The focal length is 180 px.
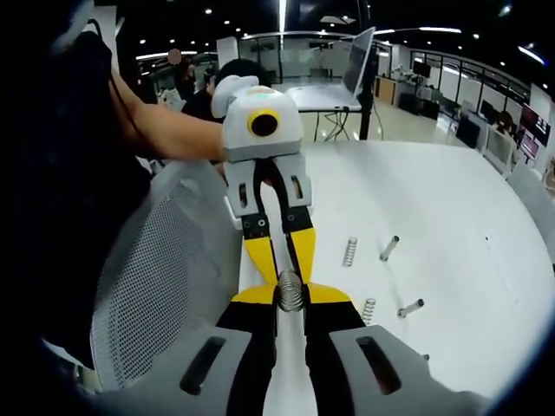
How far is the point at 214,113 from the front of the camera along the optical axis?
0.150m

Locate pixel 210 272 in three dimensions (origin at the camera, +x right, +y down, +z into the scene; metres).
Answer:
(-0.122, 0.111, 0.271)

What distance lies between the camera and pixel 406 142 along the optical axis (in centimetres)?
58.8

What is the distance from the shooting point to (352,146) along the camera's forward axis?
0.571 m

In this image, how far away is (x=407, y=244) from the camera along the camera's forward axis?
0.943ft

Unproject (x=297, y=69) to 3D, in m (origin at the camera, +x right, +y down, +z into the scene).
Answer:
(0.392, -3.997, 4.366)

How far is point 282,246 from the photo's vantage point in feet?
1.036

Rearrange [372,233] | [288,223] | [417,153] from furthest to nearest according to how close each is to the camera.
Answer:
1. [417,153]
2. [372,233]
3. [288,223]

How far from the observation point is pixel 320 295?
0.311ft

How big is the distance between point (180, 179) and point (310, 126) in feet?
8.210

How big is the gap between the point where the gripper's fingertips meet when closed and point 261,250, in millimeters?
37

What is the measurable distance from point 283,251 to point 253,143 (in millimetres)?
205

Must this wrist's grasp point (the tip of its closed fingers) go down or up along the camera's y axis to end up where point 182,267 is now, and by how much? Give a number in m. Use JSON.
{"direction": "down", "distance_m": 0.028}

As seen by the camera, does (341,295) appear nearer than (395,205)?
Yes

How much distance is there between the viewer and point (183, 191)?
263 mm

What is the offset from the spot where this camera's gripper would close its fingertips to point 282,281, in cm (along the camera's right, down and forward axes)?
(-0.6, -0.6, 0.1)

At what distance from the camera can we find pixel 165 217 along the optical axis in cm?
22.1

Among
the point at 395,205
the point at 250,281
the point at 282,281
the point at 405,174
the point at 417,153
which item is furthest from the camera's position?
the point at 417,153

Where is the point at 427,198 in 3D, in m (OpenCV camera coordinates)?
(0.369, -0.018, 0.369)

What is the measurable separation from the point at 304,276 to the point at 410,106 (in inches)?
218.07

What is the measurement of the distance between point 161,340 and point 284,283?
19.1cm

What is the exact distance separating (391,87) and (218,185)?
18.127 feet

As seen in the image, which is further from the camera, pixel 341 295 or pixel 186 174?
pixel 186 174

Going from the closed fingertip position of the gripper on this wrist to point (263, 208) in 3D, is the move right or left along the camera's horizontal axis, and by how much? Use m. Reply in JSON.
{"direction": "left", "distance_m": 0.023}

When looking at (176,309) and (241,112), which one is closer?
(241,112)

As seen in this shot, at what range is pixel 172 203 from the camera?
0.238m

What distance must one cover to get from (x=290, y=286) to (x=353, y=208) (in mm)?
288
